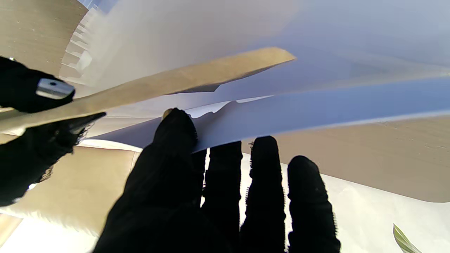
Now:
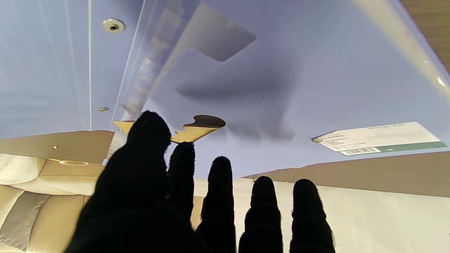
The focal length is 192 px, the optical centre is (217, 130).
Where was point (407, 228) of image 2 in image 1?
[363, 214]
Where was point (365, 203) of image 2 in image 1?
[332, 188]
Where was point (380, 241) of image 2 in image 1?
[340, 223]
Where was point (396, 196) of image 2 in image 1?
[357, 186]
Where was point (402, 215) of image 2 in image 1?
[360, 203]
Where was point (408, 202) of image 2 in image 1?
[366, 193]
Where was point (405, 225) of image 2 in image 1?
[362, 211]
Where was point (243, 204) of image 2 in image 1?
hidden
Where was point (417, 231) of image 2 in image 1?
[370, 217]
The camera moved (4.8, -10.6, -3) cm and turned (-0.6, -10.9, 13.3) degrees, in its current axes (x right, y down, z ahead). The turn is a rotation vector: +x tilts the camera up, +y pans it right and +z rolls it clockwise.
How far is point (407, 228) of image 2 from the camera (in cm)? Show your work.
Match in image 1: (363, 214)
Lens distortion: too large to triangulate
Estimated depth ≈ 38.9 cm
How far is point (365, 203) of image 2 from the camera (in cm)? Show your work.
Match in image 1: (332, 188)
Lens distortion: small
Corrected for the turn = (332, 188) rotated by (0.6, 10.9, -13.3) degrees = (401, 158)
Disparity in y = 158 − 203 = -45 px
Pixels from centre = 158 − 130 = 28 px
Depth = (focal length × move down − pixels from centre × move ahead) / disparity = (192 × (-10.6) − 28 × (-3)) / (-45) = (-2035.2 − (-84)) / (-45) = -1951.2 / (-45) = 43.4 cm
